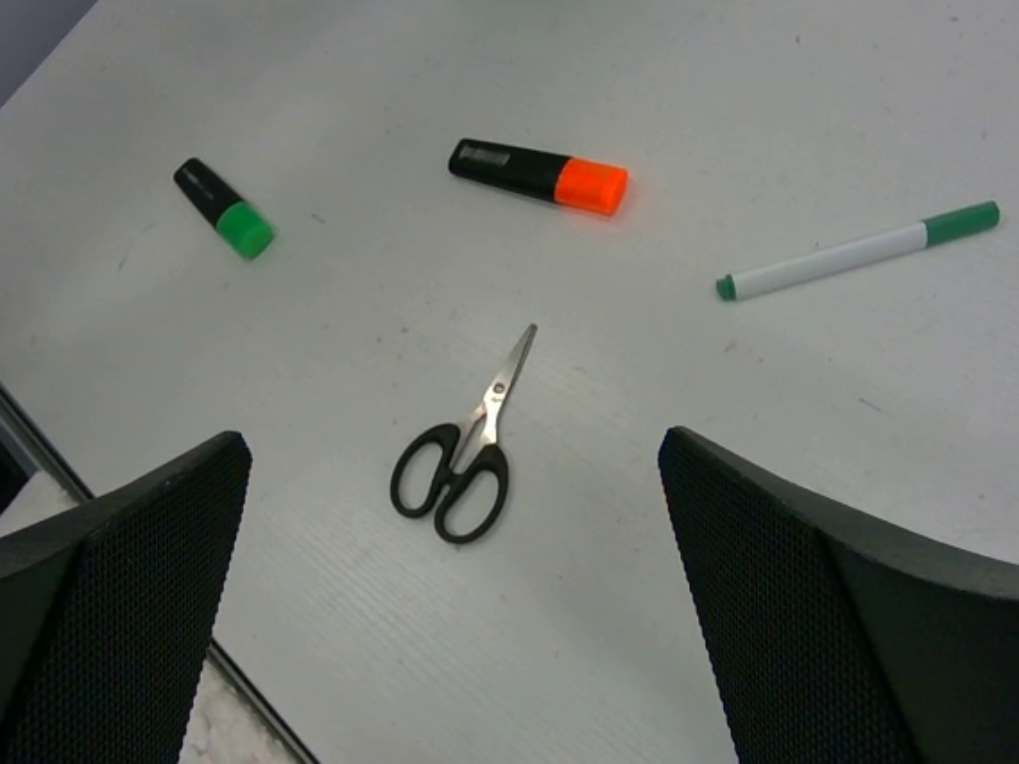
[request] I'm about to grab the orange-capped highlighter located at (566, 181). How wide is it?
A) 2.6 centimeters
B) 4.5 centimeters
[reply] A) 2.6 centimeters
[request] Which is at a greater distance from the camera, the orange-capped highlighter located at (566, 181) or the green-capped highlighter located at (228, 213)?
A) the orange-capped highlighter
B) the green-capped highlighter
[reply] B) the green-capped highlighter
